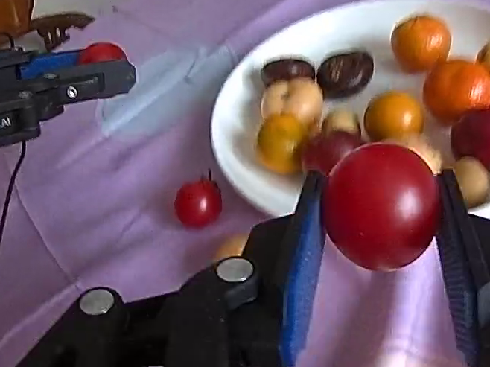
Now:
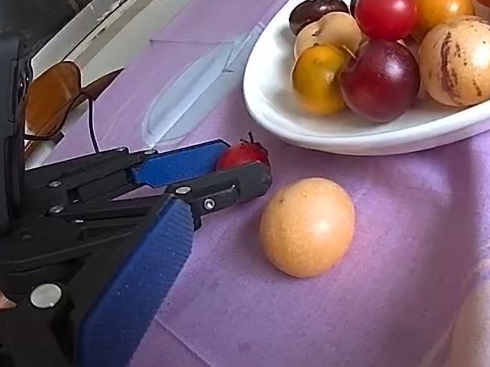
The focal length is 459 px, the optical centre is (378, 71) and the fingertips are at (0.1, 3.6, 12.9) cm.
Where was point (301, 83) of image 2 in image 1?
[264, 143]
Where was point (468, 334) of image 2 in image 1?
out of view
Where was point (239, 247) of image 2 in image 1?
[183, 267]
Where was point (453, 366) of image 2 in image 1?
out of view
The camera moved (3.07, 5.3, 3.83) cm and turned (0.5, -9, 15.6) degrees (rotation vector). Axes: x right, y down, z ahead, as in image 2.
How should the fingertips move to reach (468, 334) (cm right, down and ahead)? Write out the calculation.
Same point in image 1: out of view, so can't triangulate
Depth ≈ 12.7 cm
Right of the camera ≈ 2.9 cm
Down from the camera ≈ 8.4 cm
From the fingertips = (right, down, depth) - fingertips = (2.9, 8.4, 12.7) - (0.1, 3.6, 12.9) = (2.8, 4.8, -0.2) cm
Between the fingers? no
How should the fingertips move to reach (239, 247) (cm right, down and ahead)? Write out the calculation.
Same point in image 1: (183, 267)
Lens distortion: too large to triangulate
Depth ≈ 21.9 cm
Right of the camera ≈ -7.2 cm
Down from the camera ≈ 9.2 cm
From the fingertips = (right, down, depth) - fingertips = (-7.2, 9.2, 21.9) - (0.1, 3.6, 12.9) = (-7.3, 5.6, 9.0) cm
Between the fingers? no
